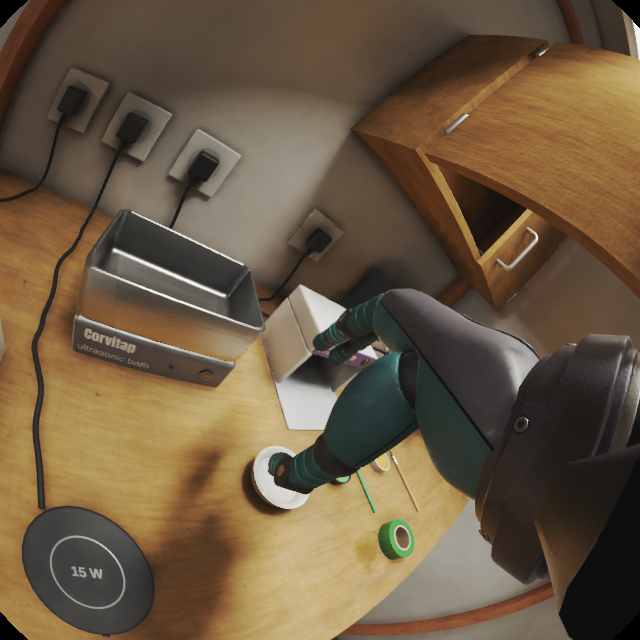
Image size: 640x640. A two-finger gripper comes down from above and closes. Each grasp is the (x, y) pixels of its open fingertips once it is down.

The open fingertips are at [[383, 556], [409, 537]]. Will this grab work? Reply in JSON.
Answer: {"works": true}

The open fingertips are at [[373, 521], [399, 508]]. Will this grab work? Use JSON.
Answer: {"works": false, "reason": "slips"}

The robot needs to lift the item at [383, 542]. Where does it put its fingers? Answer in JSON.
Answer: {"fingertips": [[387, 515], [401, 564]]}

